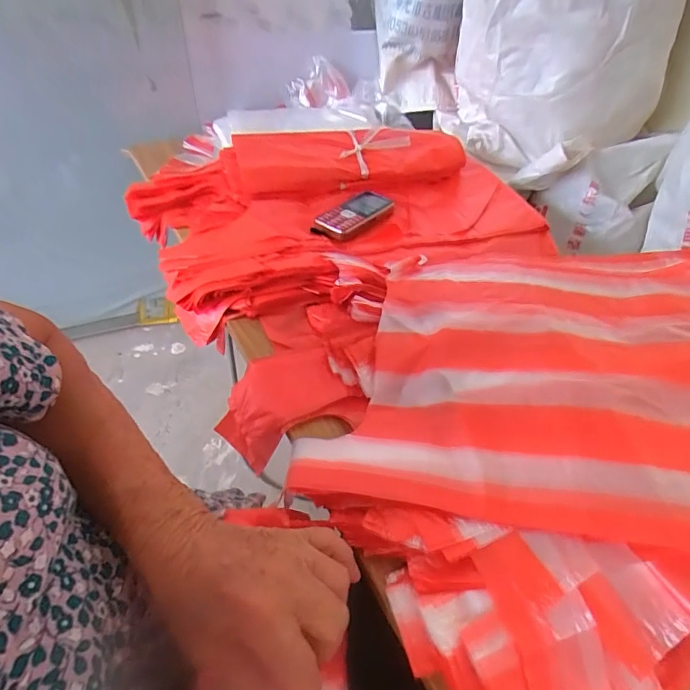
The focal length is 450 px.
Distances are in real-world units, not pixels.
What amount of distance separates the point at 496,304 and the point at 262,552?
30.2 cm

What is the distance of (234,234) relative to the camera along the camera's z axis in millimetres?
578

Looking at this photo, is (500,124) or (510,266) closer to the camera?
(510,266)

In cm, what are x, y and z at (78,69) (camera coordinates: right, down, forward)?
(-49.8, -51.3, 84.4)

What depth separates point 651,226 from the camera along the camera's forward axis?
0.675m

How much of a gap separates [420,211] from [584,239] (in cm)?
29.5

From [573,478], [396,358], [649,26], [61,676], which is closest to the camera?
[61,676]

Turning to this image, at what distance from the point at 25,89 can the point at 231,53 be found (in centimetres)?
43.2

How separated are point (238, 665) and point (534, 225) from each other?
1.931ft

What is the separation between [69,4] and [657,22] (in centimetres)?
90.2

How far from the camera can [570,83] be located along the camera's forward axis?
2.212ft

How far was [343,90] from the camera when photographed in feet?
2.970

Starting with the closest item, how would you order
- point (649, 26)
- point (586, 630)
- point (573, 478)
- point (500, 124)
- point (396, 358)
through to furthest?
point (586, 630) < point (573, 478) < point (396, 358) < point (649, 26) < point (500, 124)

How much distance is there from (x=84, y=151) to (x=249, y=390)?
0.856 metres

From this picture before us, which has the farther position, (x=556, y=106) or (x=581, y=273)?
(x=556, y=106)

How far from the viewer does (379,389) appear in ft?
1.351

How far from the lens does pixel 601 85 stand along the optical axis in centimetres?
69.1

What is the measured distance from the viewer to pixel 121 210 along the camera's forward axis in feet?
3.447

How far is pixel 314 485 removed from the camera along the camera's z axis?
0.348m

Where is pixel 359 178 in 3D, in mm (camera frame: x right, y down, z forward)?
(22, -248, 674)

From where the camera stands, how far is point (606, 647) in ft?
0.886

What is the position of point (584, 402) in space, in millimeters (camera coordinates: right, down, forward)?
(181, 44, 343)

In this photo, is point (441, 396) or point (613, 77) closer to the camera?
point (441, 396)
